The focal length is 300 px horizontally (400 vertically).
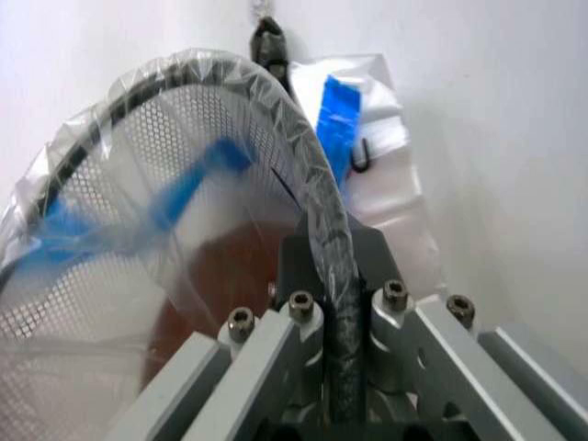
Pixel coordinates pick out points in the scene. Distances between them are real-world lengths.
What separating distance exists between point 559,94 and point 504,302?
0.200 meters

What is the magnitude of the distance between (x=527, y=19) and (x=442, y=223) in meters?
0.203

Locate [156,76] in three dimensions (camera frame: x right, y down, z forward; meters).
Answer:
(-0.068, -0.055, 0.150)

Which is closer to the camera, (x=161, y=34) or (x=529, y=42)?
(x=529, y=42)

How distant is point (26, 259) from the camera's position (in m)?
0.171

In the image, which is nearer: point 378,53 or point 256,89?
point 256,89

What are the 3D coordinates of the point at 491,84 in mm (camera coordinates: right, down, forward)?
(248, -129, 368)

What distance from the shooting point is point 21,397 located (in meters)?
0.174

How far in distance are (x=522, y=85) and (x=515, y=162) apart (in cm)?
6.9

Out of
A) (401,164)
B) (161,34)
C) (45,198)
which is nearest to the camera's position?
(45,198)

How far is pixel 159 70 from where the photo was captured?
14.9 centimetres

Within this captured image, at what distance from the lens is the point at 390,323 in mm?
90

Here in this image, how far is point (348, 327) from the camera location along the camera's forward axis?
0.323ft

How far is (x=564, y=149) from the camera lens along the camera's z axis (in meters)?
0.355

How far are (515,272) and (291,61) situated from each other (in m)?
0.366

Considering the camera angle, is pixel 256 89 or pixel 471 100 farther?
pixel 471 100

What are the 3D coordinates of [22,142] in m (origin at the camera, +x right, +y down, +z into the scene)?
(-0.525, -0.118, 0.580)

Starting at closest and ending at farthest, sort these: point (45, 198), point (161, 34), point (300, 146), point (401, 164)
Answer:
point (300, 146)
point (45, 198)
point (401, 164)
point (161, 34)

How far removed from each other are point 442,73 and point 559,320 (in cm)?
27.8

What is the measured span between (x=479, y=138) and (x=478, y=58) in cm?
7.3

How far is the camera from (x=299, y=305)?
0.300ft

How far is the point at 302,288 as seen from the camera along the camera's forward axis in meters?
0.102

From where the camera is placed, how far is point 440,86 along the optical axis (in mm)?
382
